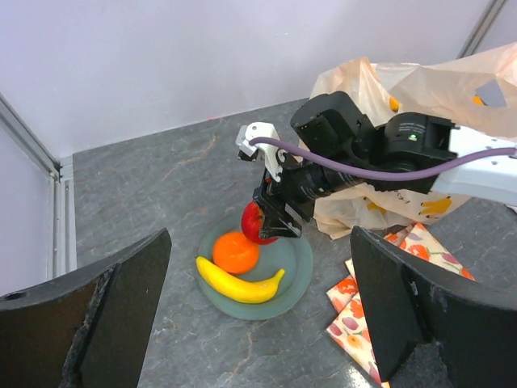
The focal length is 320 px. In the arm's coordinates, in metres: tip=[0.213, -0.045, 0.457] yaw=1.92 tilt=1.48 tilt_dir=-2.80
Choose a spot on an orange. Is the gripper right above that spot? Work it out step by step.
Orange: pixel (236, 255)
Spot straight below the gripper: (264, 361)
Offset right in the picture ≈ -0.048 m
Offset up in the picture ≈ 0.163 m
Picture right, in the arm's axes = (cos(yaw), sin(yaw)) = (cos(1.92), sin(1.92)) = (-0.342, 0.940)
Picture up, in the arm's axes = (-sin(yaw), cos(yaw)) = (-0.940, -0.342)
Move = offset right × picture right + offset up × picture up = -0.048 × (-0.342, 0.940) + 0.163 × (-0.940, -0.342) = (-0.137, -0.101) m
Target = tip + move = (0.213, -0.045) + (-0.137, -0.101) = (0.076, -0.146) m
Length of the move = √((-0.137)² + (-0.101)²) = 0.170 m
Lined up (within 0.02 m)? 0.170 ≥ 0.02, so no
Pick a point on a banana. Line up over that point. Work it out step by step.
Banana: pixel (239, 290)
Spot straight below the gripper: (264, 361)
Offset right in the picture ≈ -0.041 m
Offset up in the picture ≈ 0.103 m
Picture right, in the arm's axes = (cos(yaw), sin(yaw)) = (cos(1.92), sin(1.92)) = (-0.342, 0.940)
Picture up, in the arm's axes = (-sin(yaw), cos(yaw)) = (-0.940, -0.342)
Move = offset right × picture right + offset up × picture up = -0.041 × (-0.342, 0.940) + 0.103 × (-0.940, -0.342) = (-0.083, -0.074) m
Target = tip + move = (0.213, -0.045) + (-0.083, -0.074) = (0.130, -0.119) m
Length of the move = √((-0.083)² + (-0.074)²) = 0.111 m
Lined up already (within 0.02 m)? 0.111 ≥ 0.02, so no
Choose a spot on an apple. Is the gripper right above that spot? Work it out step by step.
Apple: pixel (252, 214)
Spot straight below the gripper: (264, 361)
Offset right in the picture ≈ -0.018 m
Offset up in the picture ≈ 0.210 m
Picture right, in the arm's axes = (cos(yaw), sin(yaw)) = (cos(1.92), sin(1.92)) = (-0.342, 0.940)
Picture up, in the arm's axes = (-sin(yaw), cos(yaw)) = (-0.940, -0.342)
Move = offset right × picture right + offset up × picture up = -0.018 × (-0.342, 0.940) + 0.210 × (-0.940, -0.342) = (-0.191, -0.089) m
Target = tip + move = (0.213, -0.045) + (-0.191, -0.089) = (0.022, -0.134) m
Length of the move = √((-0.191)² + (-0.089)²) = 0.211 m
Lined up (within 0.02 m)? 0.211 ≥ 0.02, so no
